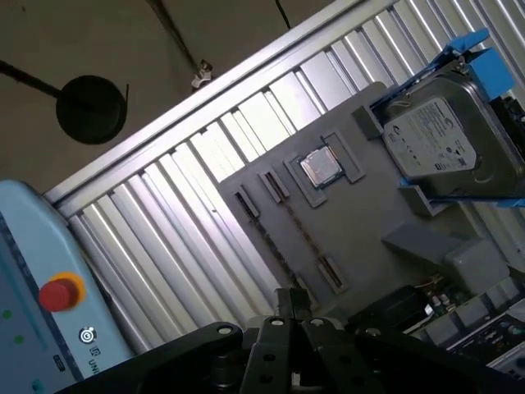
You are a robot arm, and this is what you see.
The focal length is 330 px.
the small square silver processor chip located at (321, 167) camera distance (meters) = 0.33
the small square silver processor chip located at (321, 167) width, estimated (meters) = 0.03
